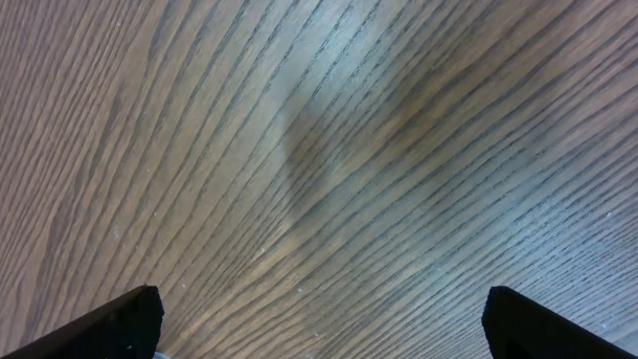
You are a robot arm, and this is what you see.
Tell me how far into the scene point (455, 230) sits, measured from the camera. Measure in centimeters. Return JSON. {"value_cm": 17.6}
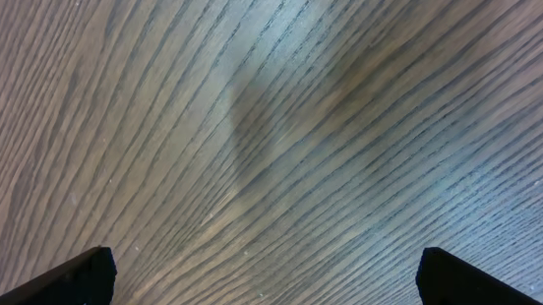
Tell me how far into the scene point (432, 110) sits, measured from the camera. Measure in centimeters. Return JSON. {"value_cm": 15.8}
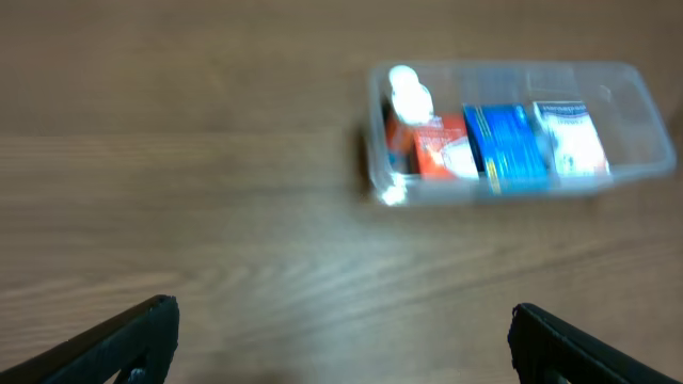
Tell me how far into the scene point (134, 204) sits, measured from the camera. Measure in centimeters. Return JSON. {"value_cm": 37.5}
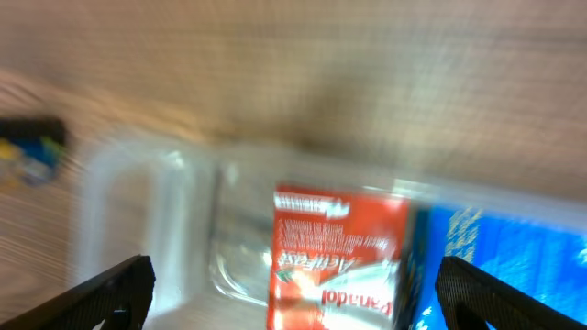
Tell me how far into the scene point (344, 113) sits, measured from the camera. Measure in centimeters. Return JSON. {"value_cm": 18.2}
